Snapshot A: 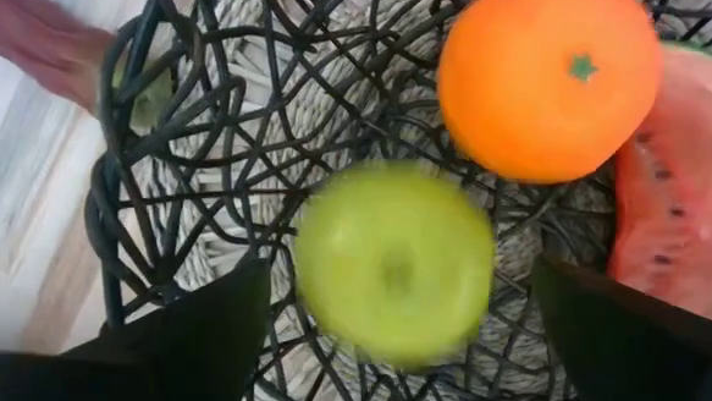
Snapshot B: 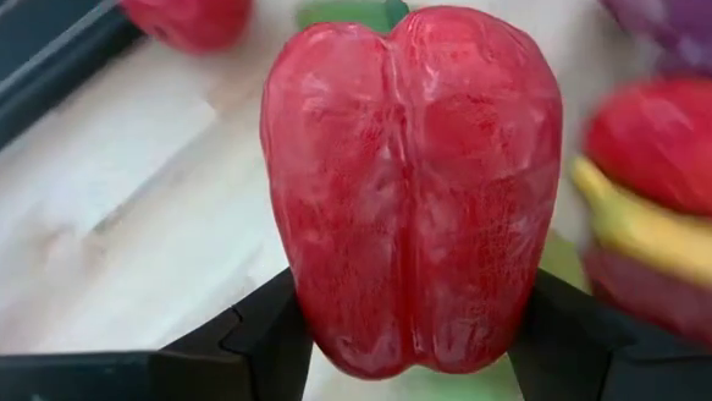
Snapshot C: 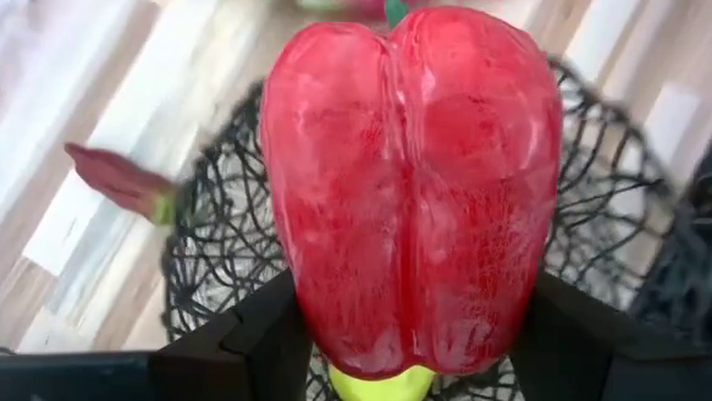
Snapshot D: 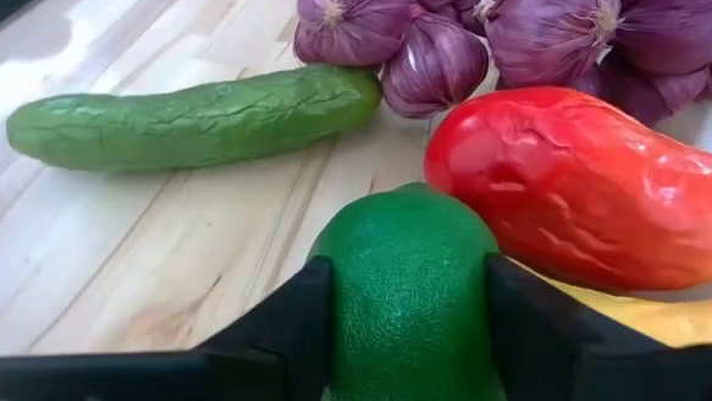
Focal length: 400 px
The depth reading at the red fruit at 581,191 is 12.5 centimetres.
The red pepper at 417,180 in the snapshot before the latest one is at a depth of 7.6 centimetres.
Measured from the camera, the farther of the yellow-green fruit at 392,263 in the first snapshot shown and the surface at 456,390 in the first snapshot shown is the surface at 456,390 in the first snapshot shown.
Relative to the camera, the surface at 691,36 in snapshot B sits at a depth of 21.0 centimetres.
